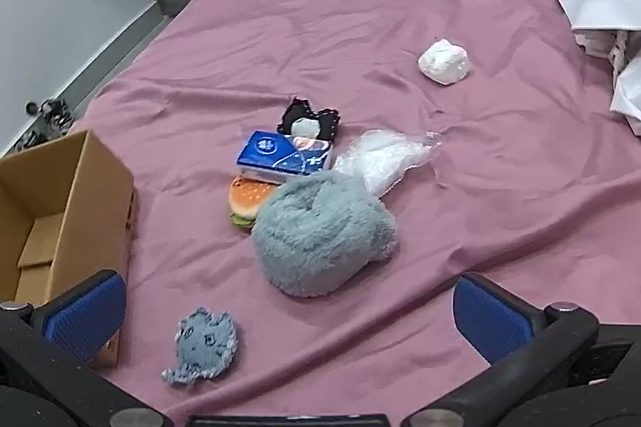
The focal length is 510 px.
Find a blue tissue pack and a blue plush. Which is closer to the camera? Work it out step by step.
Blue tissue pack: pixel (275, 159), depth ≈ 41.9 cm
Blue plush: pixel (203, 338), depth ≈ 34.5 cm
Compare the depths: 34.5 < 41.9
Closer to the camera: blue plush
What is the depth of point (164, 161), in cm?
53.5
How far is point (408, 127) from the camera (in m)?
0.450
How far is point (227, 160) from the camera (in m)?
0.499
